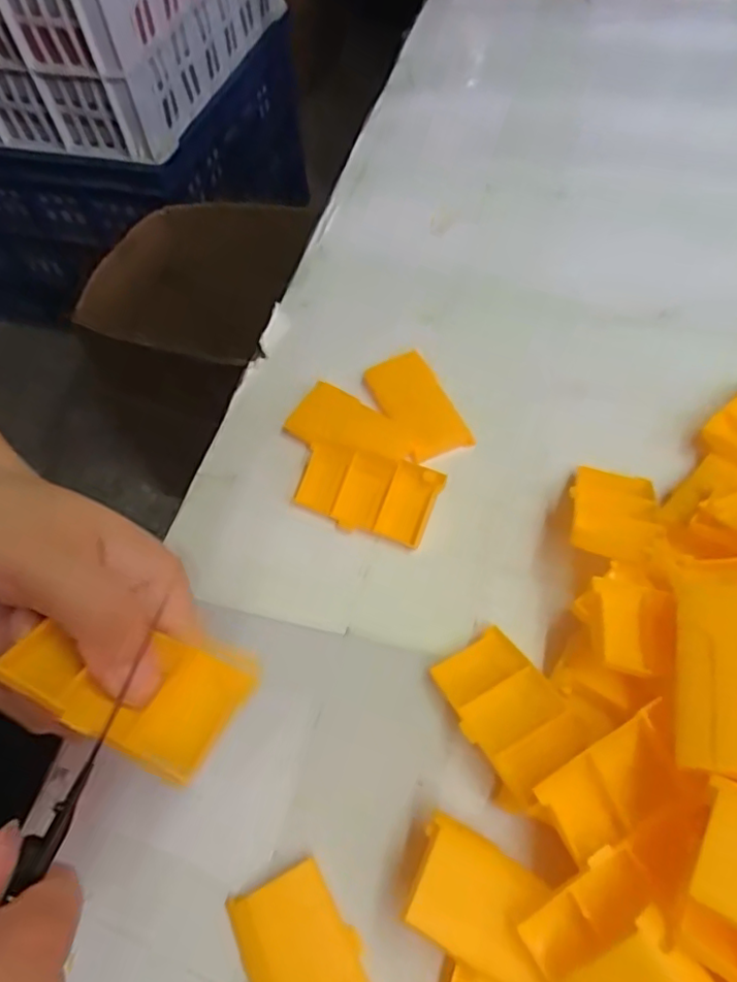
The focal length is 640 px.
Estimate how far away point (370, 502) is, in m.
0.30
